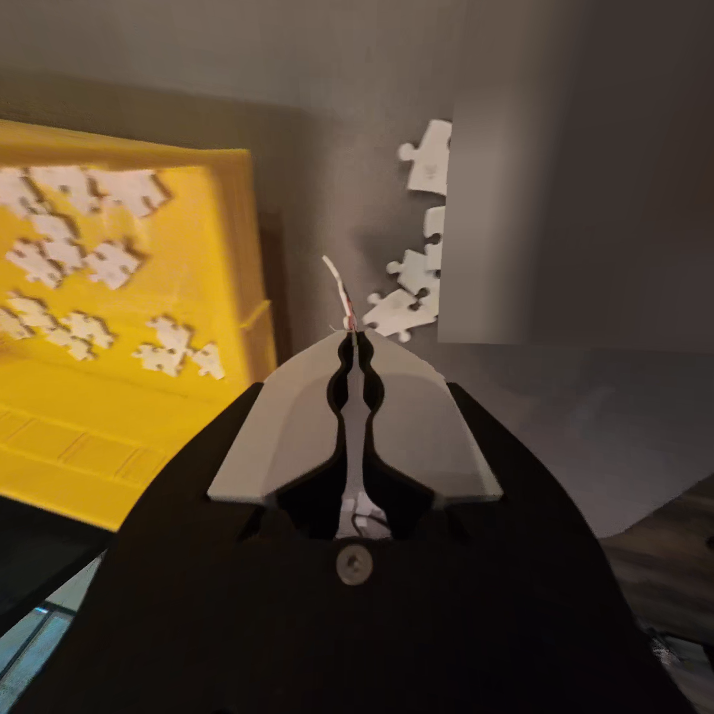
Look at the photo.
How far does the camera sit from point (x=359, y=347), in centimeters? It's roughly 11.8 centimeters from the lens.
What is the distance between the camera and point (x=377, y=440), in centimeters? Point (x=377, y=440) sits about 7.5 centimeters away.
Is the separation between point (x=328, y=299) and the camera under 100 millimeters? no
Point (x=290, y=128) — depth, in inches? 4.8 inches from the camera.
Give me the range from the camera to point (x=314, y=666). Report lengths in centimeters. The depth is 3.9 centimeters.
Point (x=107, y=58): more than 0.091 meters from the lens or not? yes
